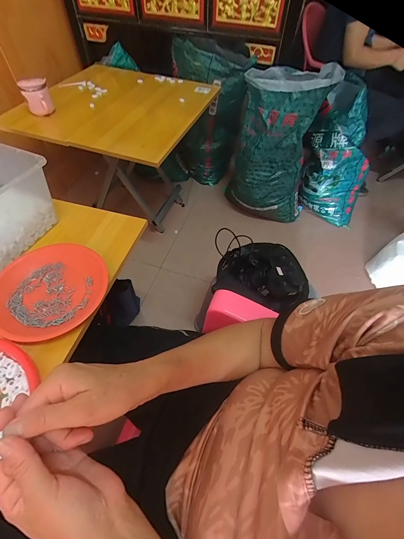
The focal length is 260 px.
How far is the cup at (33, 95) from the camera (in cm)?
83.2
